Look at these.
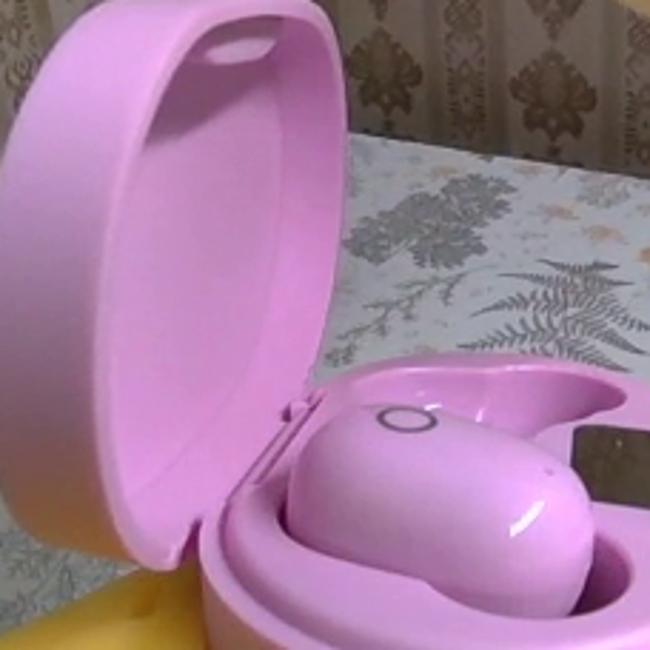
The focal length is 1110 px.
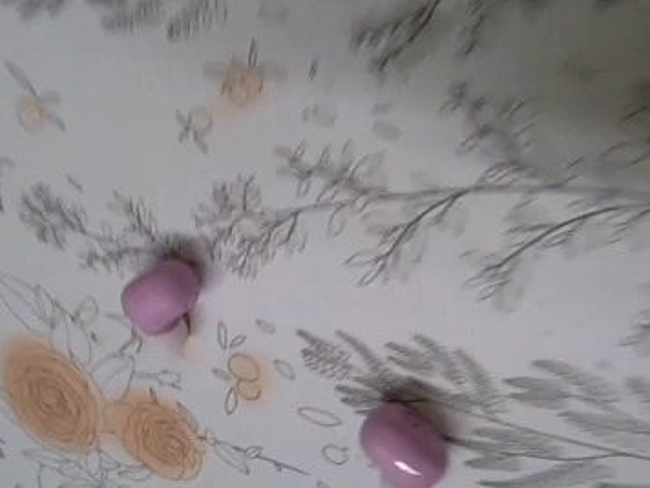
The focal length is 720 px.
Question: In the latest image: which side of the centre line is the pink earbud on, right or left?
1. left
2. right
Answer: 1

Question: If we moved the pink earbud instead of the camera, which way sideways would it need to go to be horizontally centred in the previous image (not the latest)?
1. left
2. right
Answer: 1

